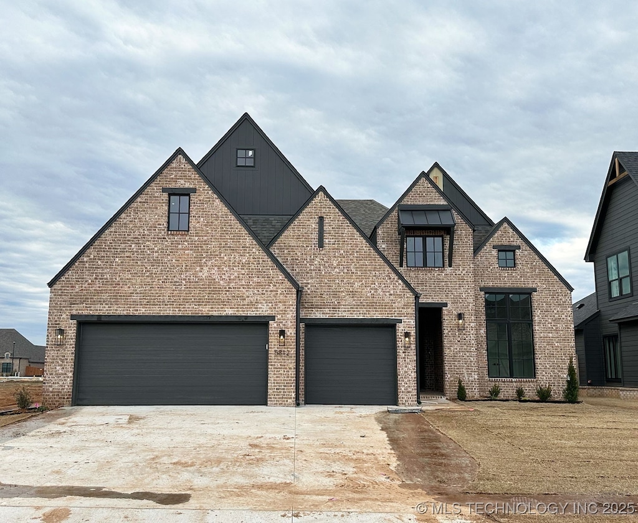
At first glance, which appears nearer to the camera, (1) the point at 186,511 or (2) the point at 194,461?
(1) the point at 186,511

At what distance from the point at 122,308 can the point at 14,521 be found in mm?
10245

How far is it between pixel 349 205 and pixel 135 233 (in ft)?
40.4

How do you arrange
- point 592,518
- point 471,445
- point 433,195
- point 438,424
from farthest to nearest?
1. point 433,195
2. point 438,424
3. point 471,445
4. point 592,518

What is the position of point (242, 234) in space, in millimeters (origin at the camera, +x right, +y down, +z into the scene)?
(-2337, -830, 16453)

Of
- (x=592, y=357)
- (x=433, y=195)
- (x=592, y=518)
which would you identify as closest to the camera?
(x=592, y=518)

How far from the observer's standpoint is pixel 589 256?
25.9m

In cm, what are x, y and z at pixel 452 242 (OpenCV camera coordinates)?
(494, -70, 1988)

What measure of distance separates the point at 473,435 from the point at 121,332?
1041cm

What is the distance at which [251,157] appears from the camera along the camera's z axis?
2112cm

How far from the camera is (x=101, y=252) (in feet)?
53.2

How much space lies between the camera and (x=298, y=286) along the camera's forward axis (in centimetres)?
1650

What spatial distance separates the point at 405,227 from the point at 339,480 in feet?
42.2

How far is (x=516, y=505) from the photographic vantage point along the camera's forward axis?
6867 millimetres

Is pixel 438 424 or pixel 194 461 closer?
pixel 194 461

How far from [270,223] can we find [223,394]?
6846 millimetres

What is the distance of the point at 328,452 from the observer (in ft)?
32.2

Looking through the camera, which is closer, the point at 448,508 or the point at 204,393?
the point at 448,508

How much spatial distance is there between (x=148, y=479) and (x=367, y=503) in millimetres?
3305

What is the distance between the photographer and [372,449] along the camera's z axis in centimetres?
1022

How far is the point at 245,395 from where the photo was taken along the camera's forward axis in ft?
52.6

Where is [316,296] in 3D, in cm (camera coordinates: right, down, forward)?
(-7, 111, 1722)

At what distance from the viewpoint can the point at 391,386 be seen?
55.2ft
